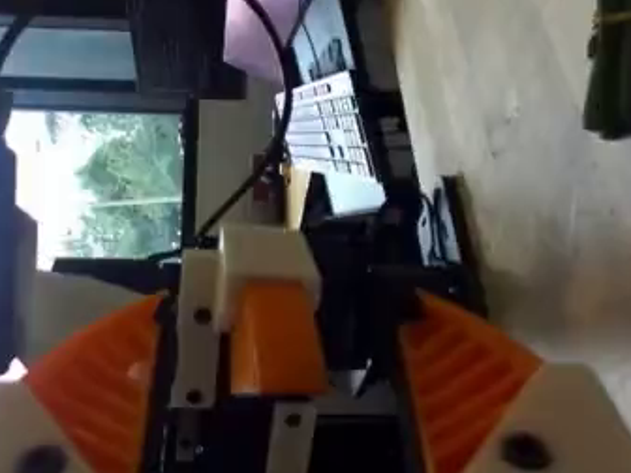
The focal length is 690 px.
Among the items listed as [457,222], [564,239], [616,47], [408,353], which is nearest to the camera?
[408,353]

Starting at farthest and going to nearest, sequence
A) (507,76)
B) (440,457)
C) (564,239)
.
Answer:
(507,76)
(564,239)
(440,457)

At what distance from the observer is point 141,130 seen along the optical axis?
12.255ft

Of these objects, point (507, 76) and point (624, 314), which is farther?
point (507, 76)

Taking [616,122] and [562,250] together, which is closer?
[616,122]

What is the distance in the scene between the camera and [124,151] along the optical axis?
12.078ft

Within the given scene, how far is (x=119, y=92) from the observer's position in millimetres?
3752

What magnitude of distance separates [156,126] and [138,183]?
0.346 m

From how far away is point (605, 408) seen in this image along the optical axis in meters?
0.125

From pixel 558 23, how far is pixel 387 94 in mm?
376

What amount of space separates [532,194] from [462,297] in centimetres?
10.0

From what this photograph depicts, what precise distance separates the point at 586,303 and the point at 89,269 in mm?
250

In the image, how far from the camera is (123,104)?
374.9 cm

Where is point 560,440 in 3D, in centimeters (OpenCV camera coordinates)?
(4.1, 3.4, 11.7)

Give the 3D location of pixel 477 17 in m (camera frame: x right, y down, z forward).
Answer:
(0.112, -0.153, 0.498)

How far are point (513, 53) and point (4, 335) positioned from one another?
0.337m

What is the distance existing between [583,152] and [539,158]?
4.5 cm

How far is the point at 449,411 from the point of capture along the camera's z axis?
0.128 m

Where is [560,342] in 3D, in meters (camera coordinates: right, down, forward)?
(0.125, 0.055, 0.363)

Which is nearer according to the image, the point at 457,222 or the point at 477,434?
the point at 477,434

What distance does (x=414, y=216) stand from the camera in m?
0.660

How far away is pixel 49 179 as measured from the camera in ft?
11.652

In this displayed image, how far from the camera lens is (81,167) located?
141.86 inches
